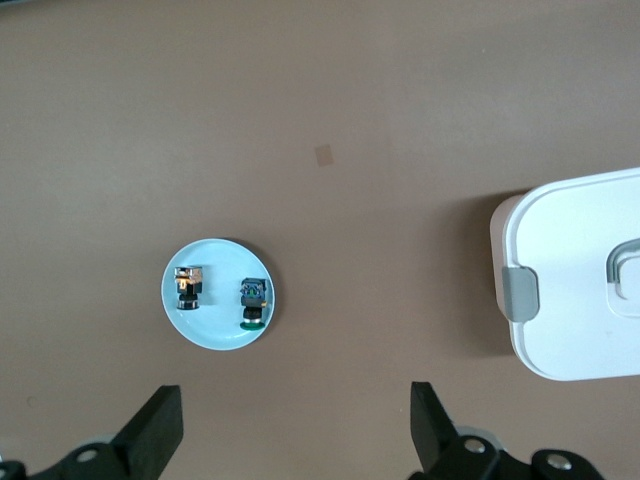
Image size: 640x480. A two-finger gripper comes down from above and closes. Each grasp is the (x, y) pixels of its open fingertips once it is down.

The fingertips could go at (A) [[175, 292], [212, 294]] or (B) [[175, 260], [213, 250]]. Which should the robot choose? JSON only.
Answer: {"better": "A", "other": "slips"}

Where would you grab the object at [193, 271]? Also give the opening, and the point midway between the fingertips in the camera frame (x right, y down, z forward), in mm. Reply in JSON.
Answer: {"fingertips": [[175, 287], [212, 279]], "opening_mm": 65, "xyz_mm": [-208, 63, 623]}

